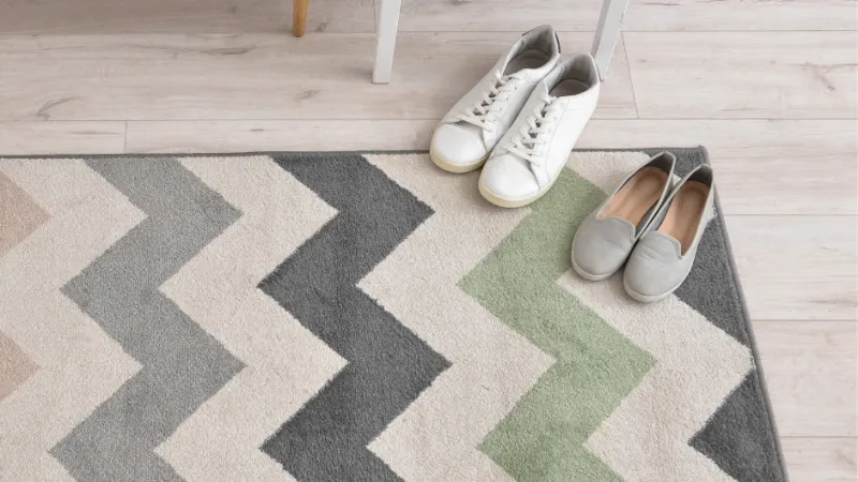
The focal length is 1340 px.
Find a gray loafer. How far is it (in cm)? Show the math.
Location: (671, 239)
Edges: (638, 300), (710, 167)
Apparent size = sqrt((710 - 638)**2 + (300 - 167)**2) = 151 px
Real size ~ 22.8 cm
Distance = focal length * real size / apparent size = 1340 * 22.8 / 151 = 202.3 cm
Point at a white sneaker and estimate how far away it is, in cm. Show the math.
Location: (542, 134)
Edges: (497, 204), (592, 57)
Apparent size = sqrt((592 - 497)**2 + (204 - 57)**2) = 175 px
Real size ~ 27.3 cm
Distance = focal length * real size / apparent size = 1340 * 27.3 / 175 = 209.0 cm
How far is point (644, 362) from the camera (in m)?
1.976
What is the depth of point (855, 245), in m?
2.107
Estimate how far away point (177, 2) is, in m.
2.296
